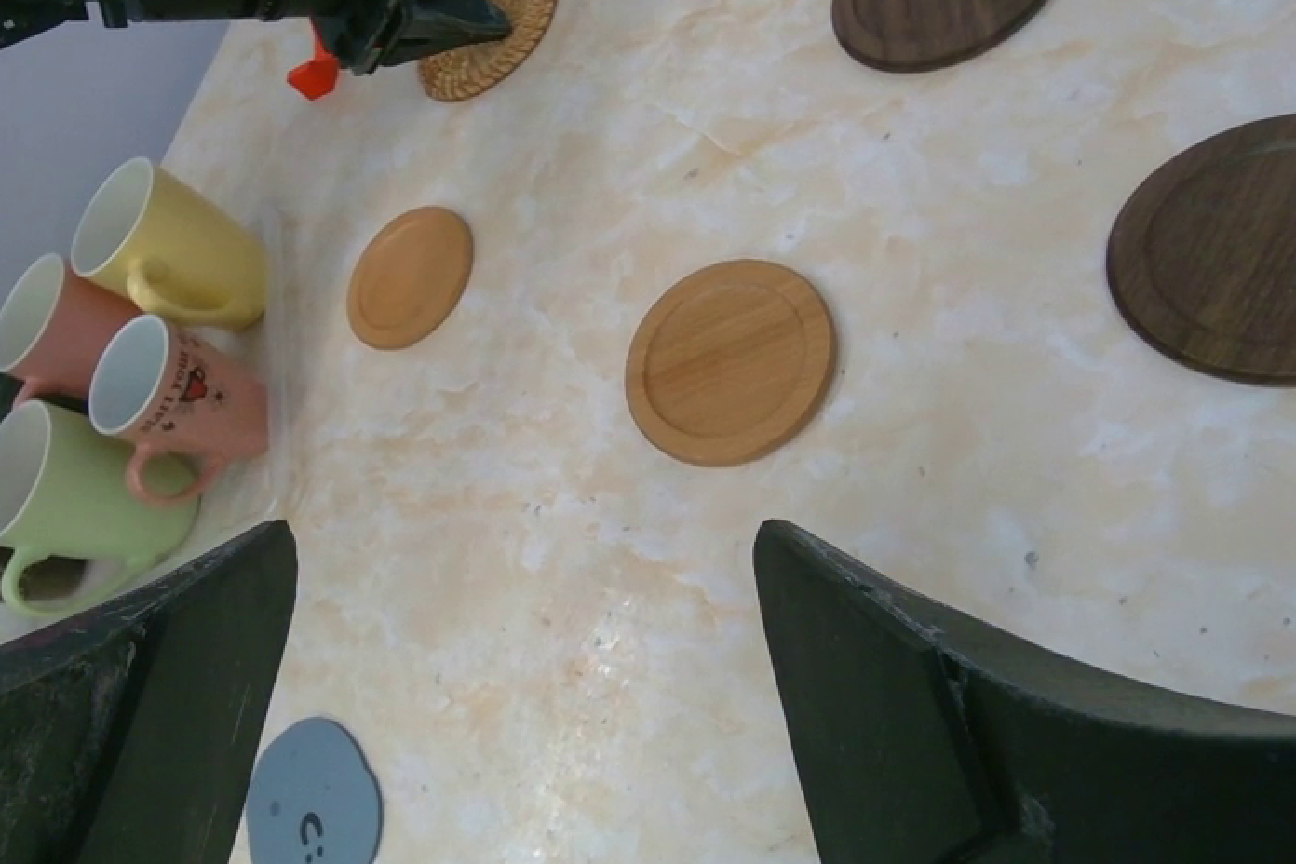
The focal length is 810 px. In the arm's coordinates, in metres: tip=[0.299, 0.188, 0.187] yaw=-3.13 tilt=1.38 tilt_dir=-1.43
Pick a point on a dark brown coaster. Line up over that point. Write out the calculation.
Dark brown coaster: at (1222, 235)
Spot straight below the gripper: (797, 678)
Offset right in the image ≈ 0.155 m
Offset up in the image ≈ 0.119 m
Image right, in the arm's axes = (cos(yaw), sin(yaw)) = (cos(-3.13), sin(-3.13)) = (-1.000, -0.012)
Image up, in the arm's axes = (-sin(yaw), cos(yaw)) = (0.012, -1.000)
Move = offset right × image right + offset up × image up = 0.155 × (-1.000, -0.012) + 0.119 × (0.012, -1.000) = (-0.154, -0.121) m
Goal = tip + move = (0.299, 0.188) + (-0.154, -0.121) = (0.145, 0.067) m
Distance to move = √((-0.154)² + (-0.121)²) = 0.196 m
Already lined up (within 0.02 m)? 0.196 ≥ 0.02, so no
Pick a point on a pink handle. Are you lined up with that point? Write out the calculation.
Pink handle: at (148, 451)
Spot straight below the gripper: (797, 678)
Offset right in the image ≈ -0.310 m
Offset up in the image ≈ 0.136 m
Image right, in the arm's axes = (cos(yaw), sin(yaw)) = (cos(-3.13), sin(-3.13)) = (-1.000, -0.012)
Image up, in the arm's axes = (-sin(yaw), cos(yaw)) = (0.012, -1.000)
Move = offset right × image right + offset up × image up = -0.310 × (-1.000, -0.012) + 0.136 × (0.012, -1.000) = (0.312, -0.132) m
Goal = tip + move = (0.299, 0.188) + (0.312, -0.132) = (0.611, 0.056) m
Distance to move = √(0.312² + (-0.132)²) = 0.339 m
Lined up (within 0.02 m)? 0.339 ≥ 0.02, so no
